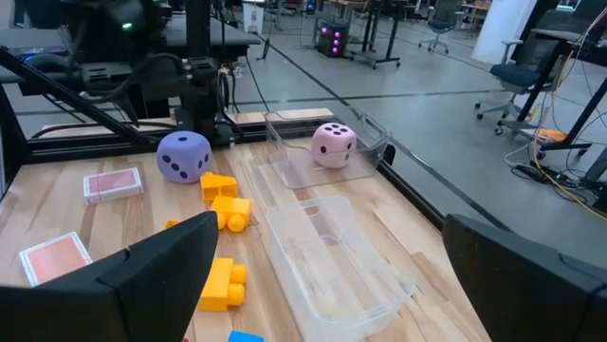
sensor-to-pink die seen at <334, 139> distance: 68.0 centimetres.
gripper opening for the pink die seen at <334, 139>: 9.4 centimetres.
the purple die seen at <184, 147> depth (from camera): 58.1 centimetres.
